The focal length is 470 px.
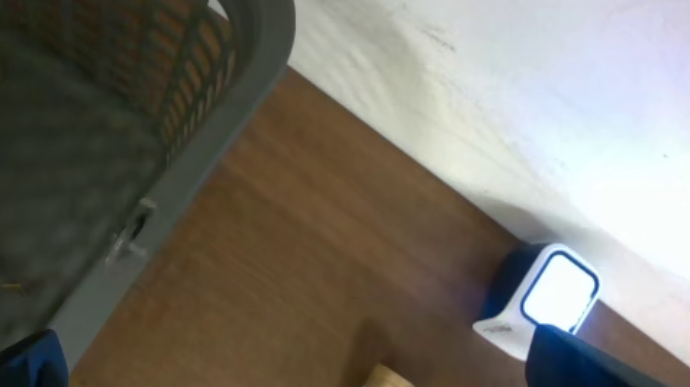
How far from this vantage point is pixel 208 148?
209 mm

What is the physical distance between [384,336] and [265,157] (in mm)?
241

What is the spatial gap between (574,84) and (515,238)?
0.277m

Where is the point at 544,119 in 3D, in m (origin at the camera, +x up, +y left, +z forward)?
(0.070, -0.187, 0.464)

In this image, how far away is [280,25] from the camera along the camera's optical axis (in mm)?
242

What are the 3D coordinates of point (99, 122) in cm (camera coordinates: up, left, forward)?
(6.7, 23.1, 42.1)

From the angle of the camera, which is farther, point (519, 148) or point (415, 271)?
point (415, 271)

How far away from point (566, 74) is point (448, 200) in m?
0.236

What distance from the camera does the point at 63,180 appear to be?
39.7cm

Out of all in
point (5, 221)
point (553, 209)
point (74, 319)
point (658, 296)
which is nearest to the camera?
point (74, 319)

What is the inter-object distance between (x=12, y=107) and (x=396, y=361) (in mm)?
463

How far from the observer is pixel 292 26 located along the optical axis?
0.245 m

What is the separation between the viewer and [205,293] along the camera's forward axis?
0.462 metres

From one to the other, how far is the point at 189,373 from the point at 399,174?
33.0 centimetres

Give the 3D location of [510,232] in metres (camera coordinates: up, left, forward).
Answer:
(-0.052, -0.217, 0.644)

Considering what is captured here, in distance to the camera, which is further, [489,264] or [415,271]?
[489,264]

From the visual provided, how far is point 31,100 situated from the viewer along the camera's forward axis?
40.1 centimetres

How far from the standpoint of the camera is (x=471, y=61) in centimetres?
44.7

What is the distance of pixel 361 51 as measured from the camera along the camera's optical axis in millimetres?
498

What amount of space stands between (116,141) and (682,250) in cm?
58.8

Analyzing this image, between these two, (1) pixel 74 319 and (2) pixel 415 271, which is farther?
(2) pixel 415 271

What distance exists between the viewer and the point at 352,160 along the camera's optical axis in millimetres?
572

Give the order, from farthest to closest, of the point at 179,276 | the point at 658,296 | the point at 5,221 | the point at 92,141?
the point at 658,296 > the point at 179,276 > the point at 92,141 > the point at 5,221
